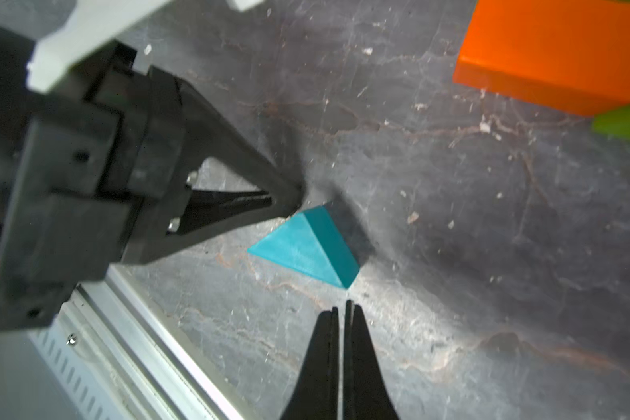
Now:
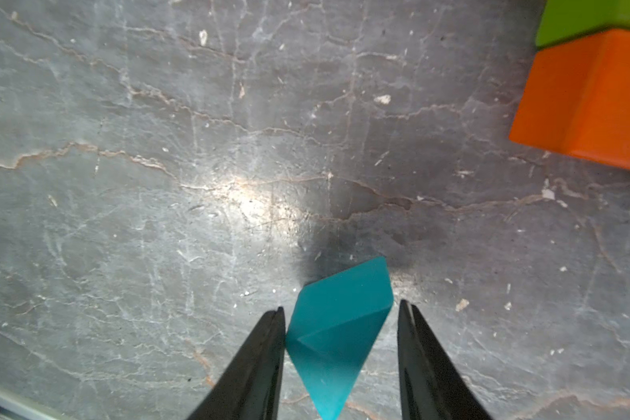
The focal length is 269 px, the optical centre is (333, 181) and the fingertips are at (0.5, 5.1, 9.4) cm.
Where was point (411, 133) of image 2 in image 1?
[384, 75]
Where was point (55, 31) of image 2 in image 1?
[195, 8]
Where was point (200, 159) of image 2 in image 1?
[251, 86]
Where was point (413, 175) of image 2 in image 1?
[383, 105]
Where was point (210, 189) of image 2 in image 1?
[252, 106]
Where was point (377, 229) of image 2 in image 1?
[354, 144]
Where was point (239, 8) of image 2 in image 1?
out of view
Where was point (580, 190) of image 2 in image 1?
[511, 126]
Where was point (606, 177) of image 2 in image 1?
[533, 116]
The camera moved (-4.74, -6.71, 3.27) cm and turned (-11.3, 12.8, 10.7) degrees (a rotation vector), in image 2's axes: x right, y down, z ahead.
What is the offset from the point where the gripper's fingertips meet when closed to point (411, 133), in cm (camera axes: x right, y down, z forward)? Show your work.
Match in image 1: (384, 75)
Lens distortion: small
Without the rotation = (384, 75) rotated by (11.3, -12.8, -10.7) degrees = (298, 6)
Parallax in y = 6 - 133 = -127 px
Pixels from centre = 6 - 181 = -175 px
Depth = (focal length × move down - pixels from centre × move ahead) / parallax = (269 × (-6.71) - (-175) × 3.27) / (-127) = (-1804.99 - (-572.25)) / (-127) = -1232.74 / (-127) = 9.7 cm
Right of the camera = (x - centre x) × depth / focal length = (411 - 333) × 9.7 / 269 = 2.8 cm
Down from the camera = (y - centre y) × depth / focal length = (133 - 181) × 9.7 / 269 = -1.7 cm
From the fingertips = (right, down, depth) - fingertips = (2.8, -1.7, 9.7) - (0.5, 5.1, 9.4) = (2.3, -6.8, 0.3) cm
If I closed now, would that point be between the fingertips? no
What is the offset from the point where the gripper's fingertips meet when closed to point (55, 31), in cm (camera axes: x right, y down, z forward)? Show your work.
Match in image 1: (195, 8)
Lens distortion: small, but non-square pixels can throw off triangulation
Depth by eye ≈ 10.6 cm
Right of the camera ≈ -11.0 cm
Down from the camera ≈ -5.5 cm
From the fingertips = (right, down, depth) - fingertips = (-11.0, -5.5, 10.6) - (0.5, 5.1, 9.4) = (-11.5, -10.6, 1.2) cm
If I closed now, would that point be between the fingertips? no
